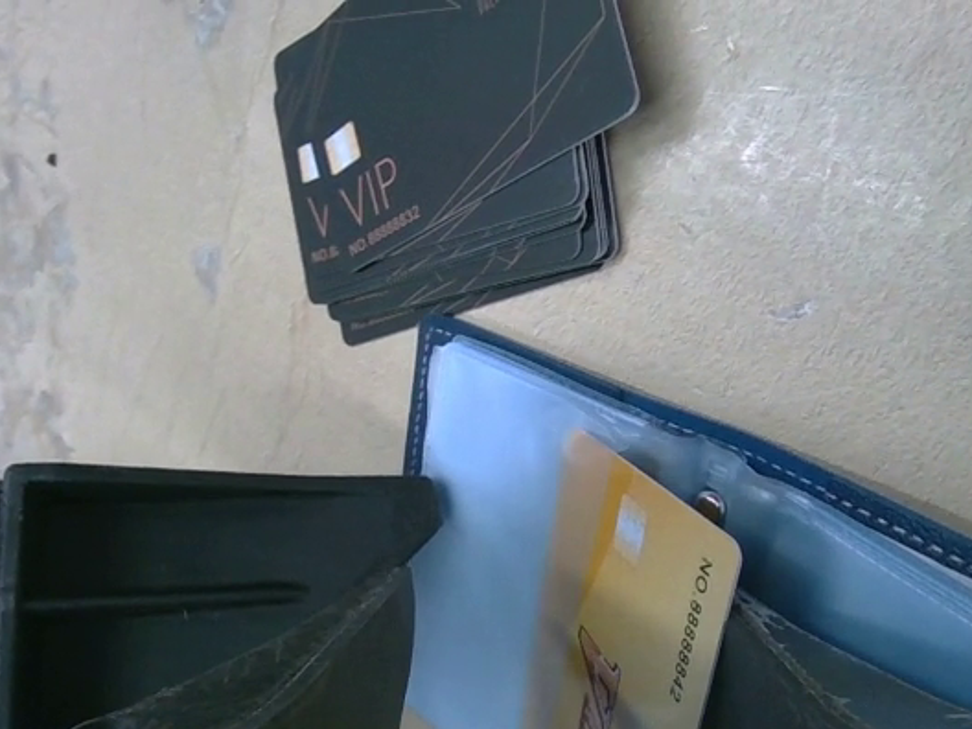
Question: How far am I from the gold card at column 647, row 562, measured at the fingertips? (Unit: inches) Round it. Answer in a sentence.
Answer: Measured from the fingertips, the gold card at column 647, row 562 is 1 in away.

